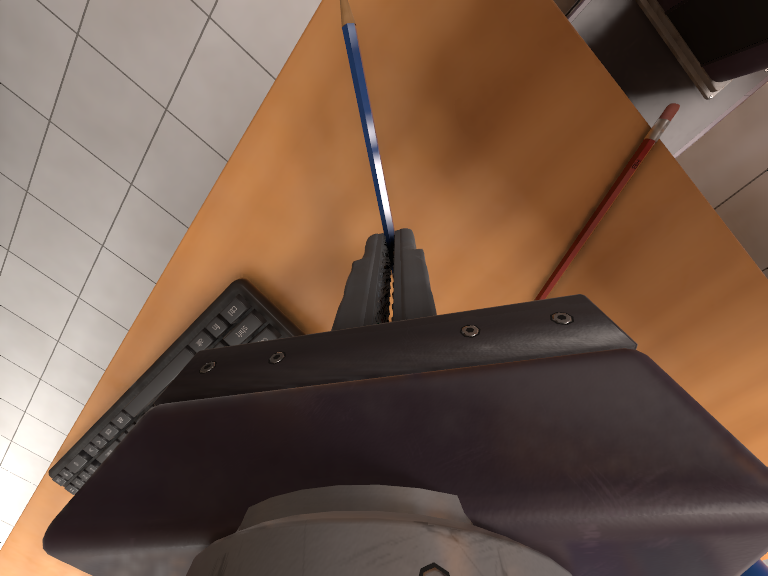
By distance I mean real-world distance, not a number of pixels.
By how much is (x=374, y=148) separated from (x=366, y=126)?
0.012 m

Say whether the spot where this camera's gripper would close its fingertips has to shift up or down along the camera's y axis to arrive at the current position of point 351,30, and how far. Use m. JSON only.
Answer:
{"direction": "up", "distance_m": 0.104}

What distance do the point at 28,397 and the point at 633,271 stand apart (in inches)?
95.34

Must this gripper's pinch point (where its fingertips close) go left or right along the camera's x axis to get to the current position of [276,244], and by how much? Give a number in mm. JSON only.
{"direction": "left", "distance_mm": 102}

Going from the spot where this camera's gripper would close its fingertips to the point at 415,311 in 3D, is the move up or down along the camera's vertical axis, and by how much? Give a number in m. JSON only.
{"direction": "down", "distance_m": 0.034}

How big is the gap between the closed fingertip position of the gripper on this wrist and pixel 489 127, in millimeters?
119

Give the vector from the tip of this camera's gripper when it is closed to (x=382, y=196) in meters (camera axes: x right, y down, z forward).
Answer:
(-0.007, -0.029, -0.015)

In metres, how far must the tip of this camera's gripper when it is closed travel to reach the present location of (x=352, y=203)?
0.075

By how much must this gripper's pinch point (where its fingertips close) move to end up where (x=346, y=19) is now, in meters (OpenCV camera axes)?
(-0.024, -0.108, -0.043)

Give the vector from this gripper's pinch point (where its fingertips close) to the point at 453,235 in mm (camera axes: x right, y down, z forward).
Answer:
(53, -19, 54)

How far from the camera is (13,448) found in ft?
5.244

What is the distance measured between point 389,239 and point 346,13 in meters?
0.114

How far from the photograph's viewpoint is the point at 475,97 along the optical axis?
20.1 centimetres

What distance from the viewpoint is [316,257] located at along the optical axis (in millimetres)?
254

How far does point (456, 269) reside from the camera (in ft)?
0.814

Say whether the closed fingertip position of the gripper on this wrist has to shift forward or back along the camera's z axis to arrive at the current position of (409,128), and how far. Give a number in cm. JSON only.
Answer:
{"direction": "forward", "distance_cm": 2.8}

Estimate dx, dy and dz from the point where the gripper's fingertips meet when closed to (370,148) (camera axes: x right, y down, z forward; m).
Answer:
(-0.013, -0.054, -0.024)

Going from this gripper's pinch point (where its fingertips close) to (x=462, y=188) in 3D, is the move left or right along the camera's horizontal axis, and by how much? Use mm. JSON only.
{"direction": "right", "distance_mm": 57}

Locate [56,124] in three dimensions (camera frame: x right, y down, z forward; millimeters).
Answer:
(-1100, -549, 946)

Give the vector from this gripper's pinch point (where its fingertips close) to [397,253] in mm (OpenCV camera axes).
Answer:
(1, 8, -39)
